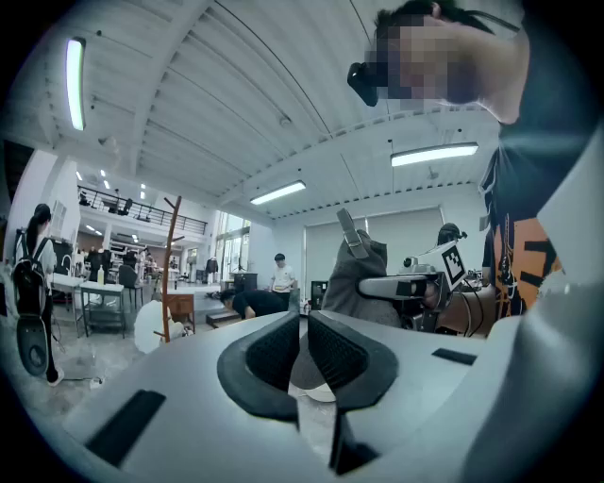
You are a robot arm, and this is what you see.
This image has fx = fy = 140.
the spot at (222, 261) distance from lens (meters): 4.38
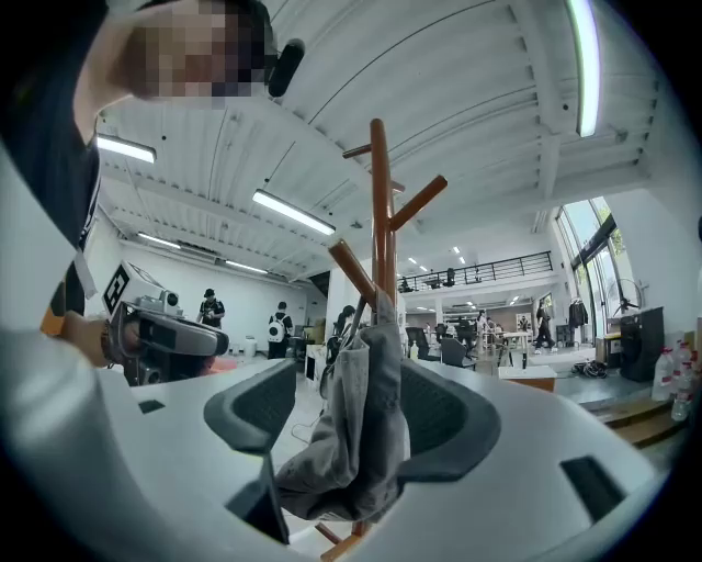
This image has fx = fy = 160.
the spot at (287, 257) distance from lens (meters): 4.54
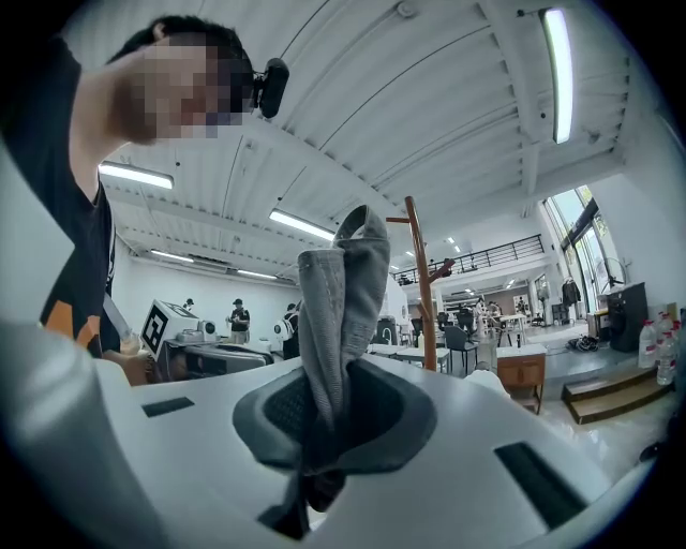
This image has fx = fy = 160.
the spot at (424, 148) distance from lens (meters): 1.52
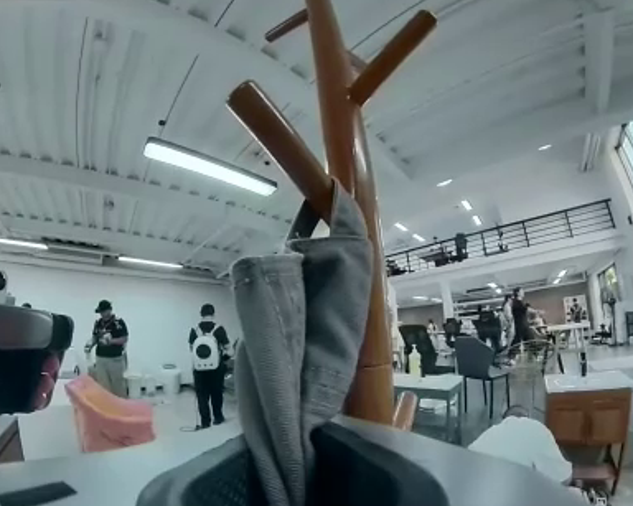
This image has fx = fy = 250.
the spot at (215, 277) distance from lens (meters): 5.25
